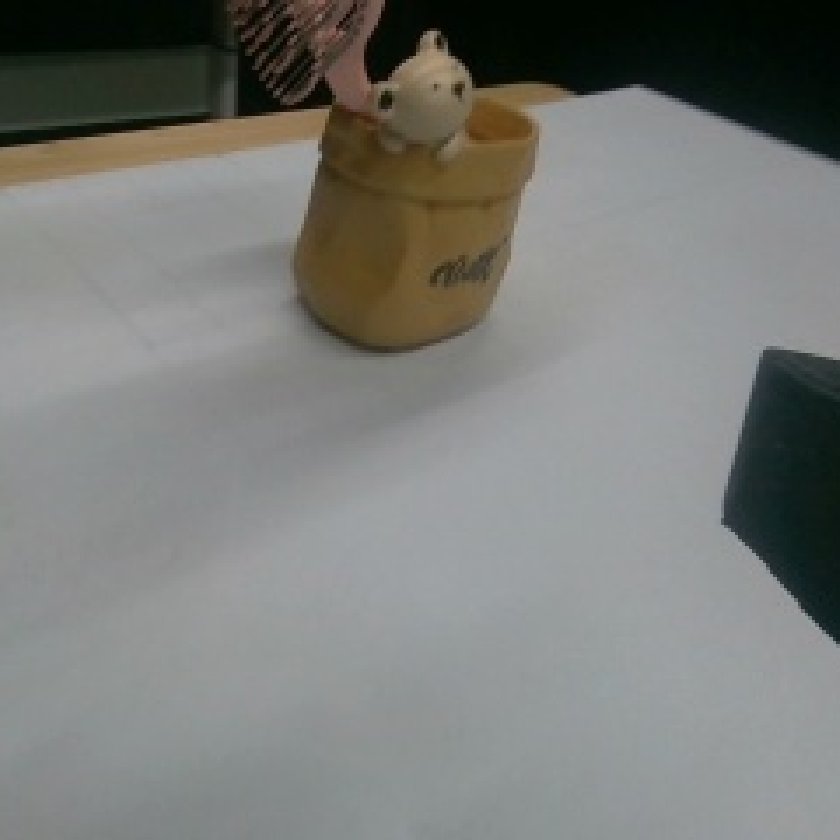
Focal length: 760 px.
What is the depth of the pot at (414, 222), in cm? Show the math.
Actual size ≈ 7.5 cm
Edges: (312, 194), (510, 242)
Size in the image = sqrt((510 - 312)^2 + (242 - 194)^2) = 204 px
Depth = focal length * actual size / size in the image = 760 * 7.5 / 204 = 27.9 cm
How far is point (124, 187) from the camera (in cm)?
37.4
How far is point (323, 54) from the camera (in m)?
0.23
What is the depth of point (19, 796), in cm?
15.0
